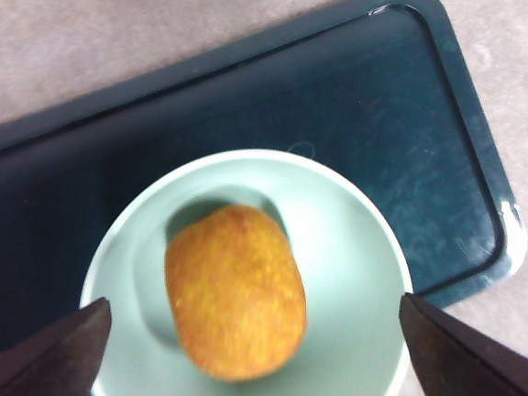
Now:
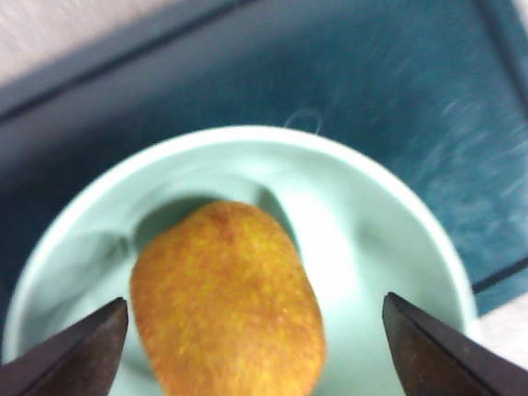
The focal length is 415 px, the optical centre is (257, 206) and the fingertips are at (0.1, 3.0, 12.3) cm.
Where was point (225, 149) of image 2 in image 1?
[241, 165]
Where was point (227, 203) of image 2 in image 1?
[242, 206]
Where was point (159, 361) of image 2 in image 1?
[184, 316]
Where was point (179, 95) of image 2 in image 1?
[208, 122]
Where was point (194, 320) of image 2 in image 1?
[214, 287]
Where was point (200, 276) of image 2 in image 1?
[220, 256]
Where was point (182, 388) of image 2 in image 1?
[199, 338]
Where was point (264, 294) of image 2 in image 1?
[266, 273]
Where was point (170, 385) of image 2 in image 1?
[190, 335]
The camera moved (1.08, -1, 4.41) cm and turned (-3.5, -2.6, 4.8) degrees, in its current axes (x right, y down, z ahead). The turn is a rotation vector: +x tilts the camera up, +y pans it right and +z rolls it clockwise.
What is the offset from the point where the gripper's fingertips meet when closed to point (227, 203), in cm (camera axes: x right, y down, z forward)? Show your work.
Match in image 1: (242, 206)
Lens distortion: small
With the camera's turn undone = (242, 206) rotated by (3.5, 2.6, -4.8) degrees = (260, 181)
Shift in x = 260 - 227 = 33 px
Pixels from centre = 260 - 257 = 3 px
Depth = (focal length · move right - pixels from centre · move ahead) / shift = (415 · 1.08 - 3 · 4.41) / 33 = (448.2 - 13.23) / 33 = 434.97 / 33 = 13.2 cm
Right of the camera = (x - centre x) · depth / focal length = (227 - 257) · 13.2 / 415 = -1.0 cm
Down from the camera = (y - centre y) · depth / focal length = (203 - 206) · 13.2 / 415 = -0.1 cm
From the fingertips = (right, down, depth) - fingertips = (-1.0, -0.1, 13.2) - (0.1, 3.0, 12.3) = (-1.1, -3.1, 0.9) cm
Would the fingertips close on that exact spot? no
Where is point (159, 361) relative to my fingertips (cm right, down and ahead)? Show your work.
Match in image 1: (184, 316)
Lens distortion: small
With the camera's turn undone = (184, 316) rotated by (3.5, 2.6, -4.8) degrees = (212, 293)
Shift in y = 293 - 361 = -68 px
Pixels from centre = 293 - 206 = 87 px
Depth = (focal length · move down - pixels from centre · move ahead) / shift = (415 · (-1) - 87 · 4.41) / (-68) = (-415 - 383.67) / (-68) = -798.67 / (-68) = 11.7 cm
Right of the camera = (x - centre x) · depth / focal length = (159 - 257) · 11.7 / 415 = -2.8 cm
Down from the camera = (y - centre y) · depth / focal length = (361 - 206) · 11.7 / 415 = 4.4 cm
From the fingertips = (right, down, depth) - fingertips = (-2.8, 4.4, 11.7) - (0.1, 3.0, 12.3) = (-2.9, 1.4, -0.6) cm
Would the fingertips close on that exact spot? maybe
